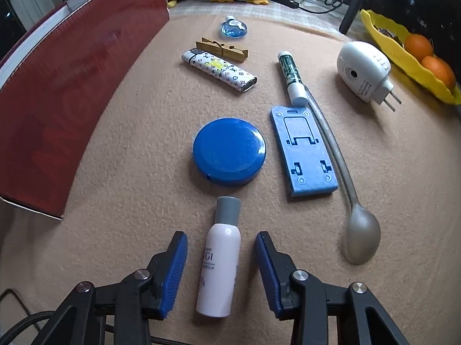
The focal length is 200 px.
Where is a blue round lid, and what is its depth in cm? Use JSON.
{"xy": [229, 147], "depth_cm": 13.3}
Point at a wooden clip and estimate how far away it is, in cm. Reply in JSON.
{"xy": [213, 47], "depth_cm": 18.0}
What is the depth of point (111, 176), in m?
0.143
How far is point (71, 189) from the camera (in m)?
0.141
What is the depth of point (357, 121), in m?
0.156
